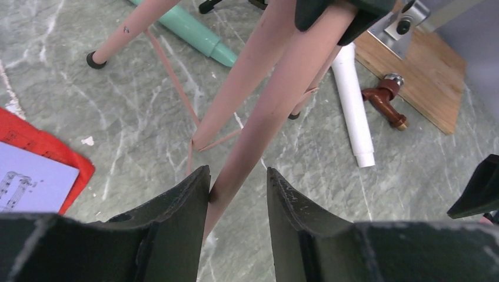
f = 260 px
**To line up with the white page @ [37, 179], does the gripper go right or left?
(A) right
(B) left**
B

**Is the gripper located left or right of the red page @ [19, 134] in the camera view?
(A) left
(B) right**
B

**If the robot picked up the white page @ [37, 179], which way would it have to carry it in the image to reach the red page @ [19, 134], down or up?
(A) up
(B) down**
A

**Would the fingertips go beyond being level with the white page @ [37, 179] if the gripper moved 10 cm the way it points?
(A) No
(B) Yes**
B

